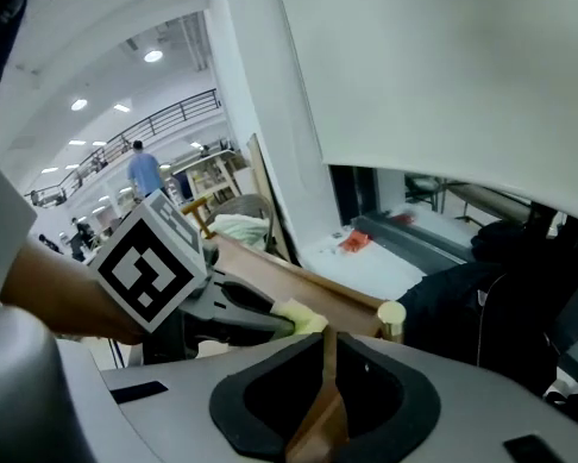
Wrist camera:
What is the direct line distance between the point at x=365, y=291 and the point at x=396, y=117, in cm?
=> ~51.6 cm
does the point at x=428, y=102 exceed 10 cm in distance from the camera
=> yep
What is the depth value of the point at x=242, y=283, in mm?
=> ~216 mm
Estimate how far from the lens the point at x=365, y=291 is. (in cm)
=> ~54.7 cm
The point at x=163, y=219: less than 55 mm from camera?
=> nope
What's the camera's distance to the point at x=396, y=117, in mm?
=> ~314 mm
